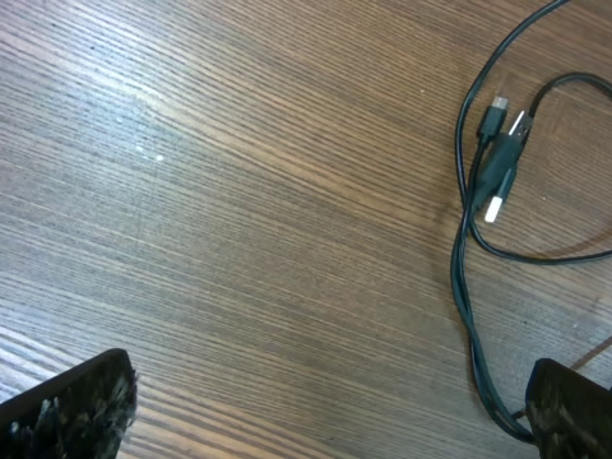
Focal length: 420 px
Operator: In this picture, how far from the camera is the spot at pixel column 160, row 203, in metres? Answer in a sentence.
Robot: The range from the camera to the spot at pixel column 160, row 203 is 0.210 metres.
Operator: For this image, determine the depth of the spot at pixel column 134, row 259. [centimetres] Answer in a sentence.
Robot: The spot at pixel column 134, row 259 has a depth from the camera of 21.1 centimetres.
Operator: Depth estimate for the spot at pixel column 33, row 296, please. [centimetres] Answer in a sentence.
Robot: The spot at pixel column 33, row 296 has a depth from the camera of 21.0 centimetres.
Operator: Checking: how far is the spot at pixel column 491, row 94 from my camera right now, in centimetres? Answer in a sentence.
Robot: The camera sees the spot at pixel column 491, row 94 at a depth of 21.1 centimetres.
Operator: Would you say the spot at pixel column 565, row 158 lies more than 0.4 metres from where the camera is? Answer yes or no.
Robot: No
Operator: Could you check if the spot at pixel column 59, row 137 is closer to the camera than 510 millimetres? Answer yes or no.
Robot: Yes
